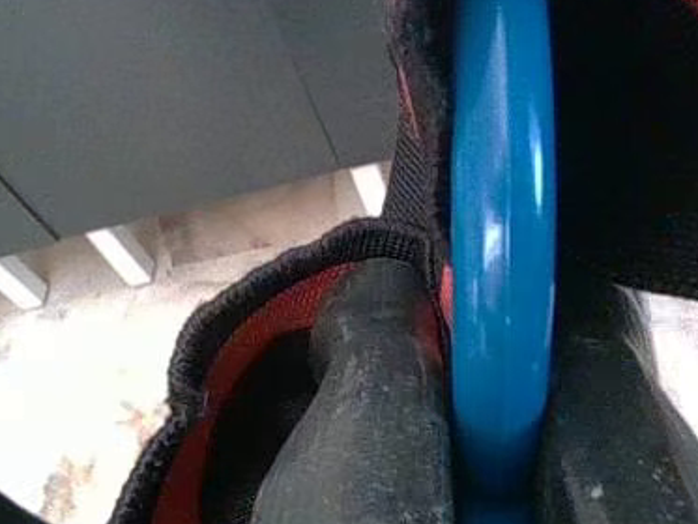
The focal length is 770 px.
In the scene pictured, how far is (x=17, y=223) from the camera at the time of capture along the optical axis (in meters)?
1.012

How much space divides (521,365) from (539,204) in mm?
13

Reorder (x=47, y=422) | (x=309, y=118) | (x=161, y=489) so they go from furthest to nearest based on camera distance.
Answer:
(x=47, y=422) > (x=309, y=118) > (x=161, y=489)

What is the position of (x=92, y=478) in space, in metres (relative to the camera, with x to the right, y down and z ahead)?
(-0.335, 0.286, 1.035)

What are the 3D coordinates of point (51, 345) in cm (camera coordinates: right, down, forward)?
(-45.1, 12.8, 120.9)

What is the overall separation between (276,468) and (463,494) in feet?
0.054

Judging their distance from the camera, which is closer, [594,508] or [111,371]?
[594,508]

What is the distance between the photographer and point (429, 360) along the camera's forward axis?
7.0 cm

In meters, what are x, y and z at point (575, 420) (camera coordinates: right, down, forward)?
(0.019, 0.013, 0.062)

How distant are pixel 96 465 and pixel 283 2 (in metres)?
0.659

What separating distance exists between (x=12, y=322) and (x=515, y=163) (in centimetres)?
133.3

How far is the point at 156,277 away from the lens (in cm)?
123.2

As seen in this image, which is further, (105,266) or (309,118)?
(105,266)

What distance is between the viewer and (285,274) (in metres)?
0.098

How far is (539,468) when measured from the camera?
63 millimetres

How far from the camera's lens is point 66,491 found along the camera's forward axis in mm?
1037

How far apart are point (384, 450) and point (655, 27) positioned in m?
0.049

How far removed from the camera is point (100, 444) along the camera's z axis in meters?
1.064

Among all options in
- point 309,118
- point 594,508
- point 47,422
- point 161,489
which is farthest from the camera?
point 47,422

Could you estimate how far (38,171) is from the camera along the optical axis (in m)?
0.944

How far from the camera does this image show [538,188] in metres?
0.062

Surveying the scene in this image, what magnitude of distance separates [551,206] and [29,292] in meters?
1.288

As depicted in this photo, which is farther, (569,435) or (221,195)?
(221,195)
